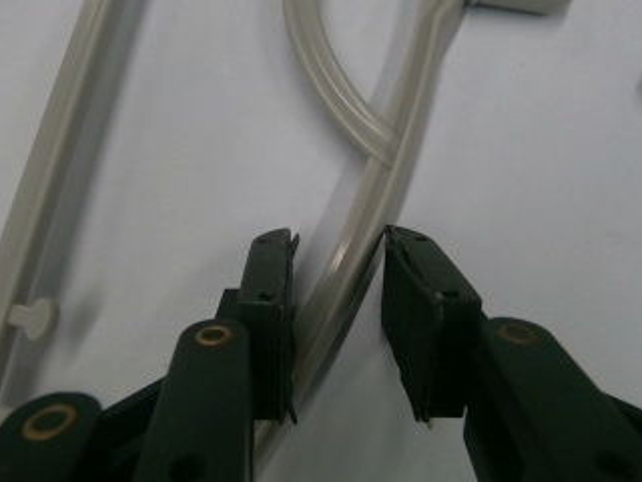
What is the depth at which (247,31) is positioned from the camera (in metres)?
0.126

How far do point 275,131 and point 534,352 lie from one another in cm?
8.3

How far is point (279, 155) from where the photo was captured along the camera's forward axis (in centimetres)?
11.7

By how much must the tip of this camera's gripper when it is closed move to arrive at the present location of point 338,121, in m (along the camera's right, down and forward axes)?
(0.001, -0.038, 0.002)

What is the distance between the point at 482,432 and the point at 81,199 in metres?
0.110

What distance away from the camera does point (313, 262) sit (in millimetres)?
101

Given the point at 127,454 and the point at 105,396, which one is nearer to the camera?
the point at 127,454

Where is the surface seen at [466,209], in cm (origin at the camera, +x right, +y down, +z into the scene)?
(3.7, -0.8, 11.3)

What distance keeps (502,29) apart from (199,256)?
0.344ft

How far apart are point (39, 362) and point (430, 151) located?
0.109 metres

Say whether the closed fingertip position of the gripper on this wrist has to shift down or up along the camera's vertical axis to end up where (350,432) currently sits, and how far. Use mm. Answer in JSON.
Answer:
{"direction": "down", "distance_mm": 38}

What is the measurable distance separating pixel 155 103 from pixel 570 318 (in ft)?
0.401

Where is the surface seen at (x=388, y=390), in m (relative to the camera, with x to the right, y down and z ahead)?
(0.016, 0.035, 0.103)

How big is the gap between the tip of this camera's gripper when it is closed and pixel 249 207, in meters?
0.027

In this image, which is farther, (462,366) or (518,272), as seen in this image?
(518,272)

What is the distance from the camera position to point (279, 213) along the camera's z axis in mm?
113

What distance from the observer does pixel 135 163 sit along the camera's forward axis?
117mm

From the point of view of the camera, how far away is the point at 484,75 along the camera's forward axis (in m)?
0.122

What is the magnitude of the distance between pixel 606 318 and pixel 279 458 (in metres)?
0.083

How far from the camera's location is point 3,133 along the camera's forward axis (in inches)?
4.71

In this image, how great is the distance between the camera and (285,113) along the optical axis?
12.0 centimetres

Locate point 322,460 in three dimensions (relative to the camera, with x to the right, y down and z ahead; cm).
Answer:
(0.0, 5.1, 10.0)

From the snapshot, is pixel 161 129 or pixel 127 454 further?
pixel 161 129

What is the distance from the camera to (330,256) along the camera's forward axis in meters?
0.098

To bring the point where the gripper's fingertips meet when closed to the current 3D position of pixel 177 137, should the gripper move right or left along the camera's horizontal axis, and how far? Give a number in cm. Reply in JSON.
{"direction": "left", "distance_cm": 4.3}
